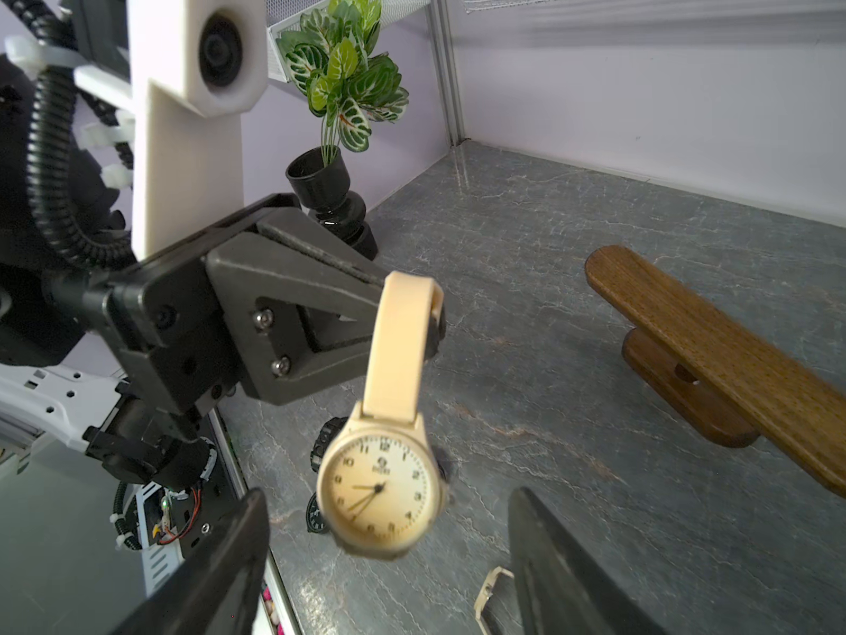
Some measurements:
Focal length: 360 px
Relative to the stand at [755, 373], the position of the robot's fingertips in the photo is lower.
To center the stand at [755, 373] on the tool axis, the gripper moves 27.8 cm to the right and 7.3 cm down.
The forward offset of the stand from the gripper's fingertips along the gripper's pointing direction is 16.0 cm.
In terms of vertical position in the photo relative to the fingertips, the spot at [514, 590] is further down.
